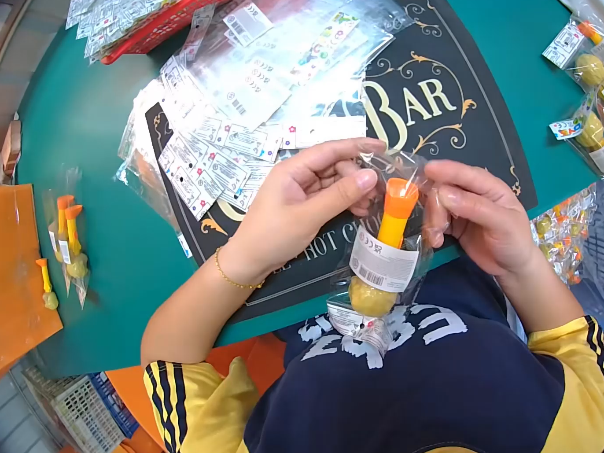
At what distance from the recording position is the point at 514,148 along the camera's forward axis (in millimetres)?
206

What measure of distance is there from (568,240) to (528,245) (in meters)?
0.70

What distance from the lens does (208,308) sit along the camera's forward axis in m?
0.24

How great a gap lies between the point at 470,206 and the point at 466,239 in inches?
2.77

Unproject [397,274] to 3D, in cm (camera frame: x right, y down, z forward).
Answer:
(7.2, 3.6, 19.4)

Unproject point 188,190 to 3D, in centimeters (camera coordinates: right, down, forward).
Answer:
(-13.2, -4.2, 29.2)

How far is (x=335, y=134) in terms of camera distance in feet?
0.81

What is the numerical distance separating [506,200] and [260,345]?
22.13 inches

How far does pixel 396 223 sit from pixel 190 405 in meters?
0.26

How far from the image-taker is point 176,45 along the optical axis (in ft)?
0.91

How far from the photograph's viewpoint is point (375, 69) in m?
0.23

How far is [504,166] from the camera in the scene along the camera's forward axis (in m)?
0.21

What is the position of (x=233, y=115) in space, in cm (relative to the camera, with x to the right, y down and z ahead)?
(-7.5, -11.7, 26.4)

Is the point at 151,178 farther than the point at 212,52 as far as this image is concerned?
Yes

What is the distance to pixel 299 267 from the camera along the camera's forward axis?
281mm

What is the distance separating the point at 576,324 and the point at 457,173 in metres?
0.27

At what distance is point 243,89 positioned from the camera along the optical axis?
25.8cm

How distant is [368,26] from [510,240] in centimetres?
24.5

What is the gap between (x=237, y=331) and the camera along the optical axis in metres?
0.31
